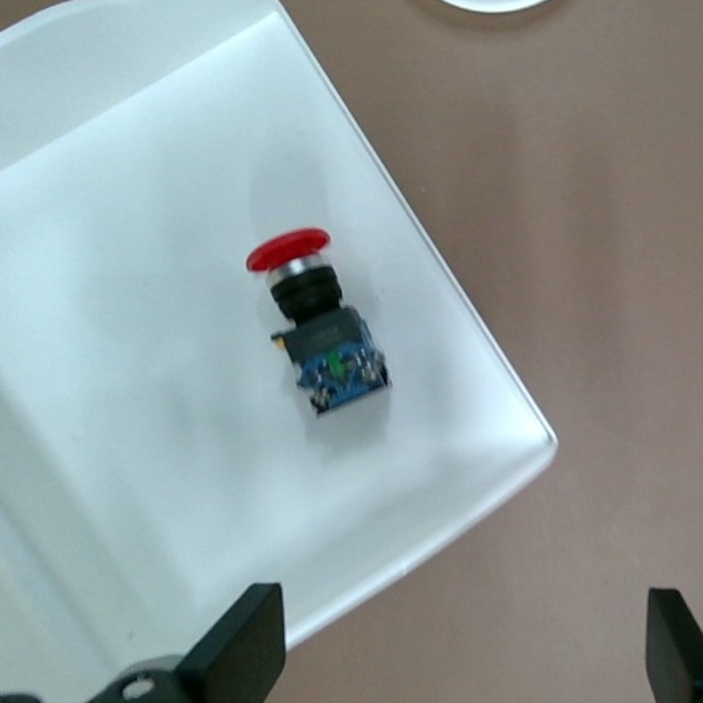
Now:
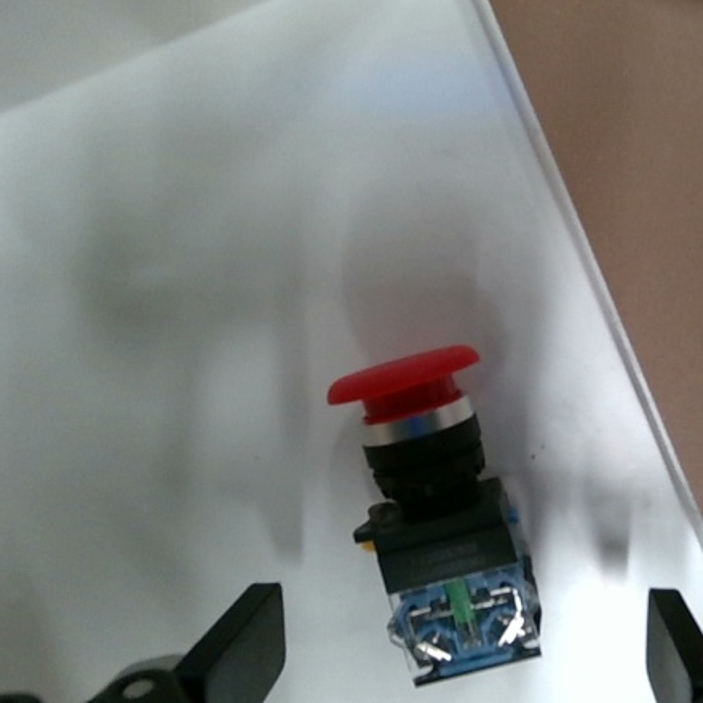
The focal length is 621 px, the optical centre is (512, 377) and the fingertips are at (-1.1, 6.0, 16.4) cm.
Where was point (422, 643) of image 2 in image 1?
[317, 392]
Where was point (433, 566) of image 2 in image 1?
[314, 343]
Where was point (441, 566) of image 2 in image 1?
[319, 342]
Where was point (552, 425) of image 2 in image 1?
[386, 277]
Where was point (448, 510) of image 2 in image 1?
[318, 312]
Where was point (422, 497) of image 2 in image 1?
[304, 307]
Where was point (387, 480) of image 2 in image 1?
[284, 302]
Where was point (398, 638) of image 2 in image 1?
[303, 390]
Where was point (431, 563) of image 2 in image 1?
[313, 341]
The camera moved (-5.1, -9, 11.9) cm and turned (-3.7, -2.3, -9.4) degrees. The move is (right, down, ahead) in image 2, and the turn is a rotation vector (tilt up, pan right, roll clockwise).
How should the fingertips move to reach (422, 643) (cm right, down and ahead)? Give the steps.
Match in image 1: (317, 392)
Lens distortion: small
With the camera's turn undone = (317, 392) rotated by (3.7, 2.3, 9.4) degrees = (347, 322)
Shift in y = 322 - 643 = -321 px
Pixels from centre = 322 - 377 = -55 px
Depth = (focal length * move down - pixels from centre * move ahead) / shift = (621 * (-9) - (-55) * 11.9) / (-321) = (-5589 - (-654.5)) / (-321) = -4934.5 / (-321) = 15.4 cm
Right of the camera = (x - centre x) * depth / focal length = (422 - 512) * 15.4 / 621 = -2.2 cm
Down from the camera = (y - centre y) * depth / focal length = (643 - 377) * 15.4 / 621 = 6.6 cm
From the fingertips = (right, down, depth) - fingertips = (-2.2, 6.6, 15.4) - (-1.1, 6.0, 16.4) = (-1.1, 0.6, -1.0) cm
If I closed now, would that point be between the fingertips? yes
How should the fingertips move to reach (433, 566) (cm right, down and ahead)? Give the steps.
Match in image 1: (314, 343)
Lens distortion: small
With the camera's turn undone = (314, 343) rotated by (3.7, 2.3, 9.4) degrees = (351, 274)
Shift in y = 274 - 566 = -292 px
Pixels from centre = 274 - 377 = -103 px
Depth = (focal length * move down - pixels from centre * move ahead) / shift = (621 * (-9) - (-103) * 11.9) / (-292) = (-5589 - (-1225.7)) / (-292) = -4363.3 / (-292) = 14.9 cm
Right of the camera = (x - centre x) * depth / focal length = (433 - 512) * 14.9 / 621 = -1.9 cm
Down from the camera = (y - centre y) * depth / focal length = (566 - 377) * 14.9 / 621 = 4.5 cm
From the fingertips = (right, down, depth) - fingertips = (-1.9, 4.5, 14.9) - (-1.1, 6.0, 16.4) = (-0.8, -1.5, -1.5) cm
If I closed now, would that point be between the fingertips? maybe
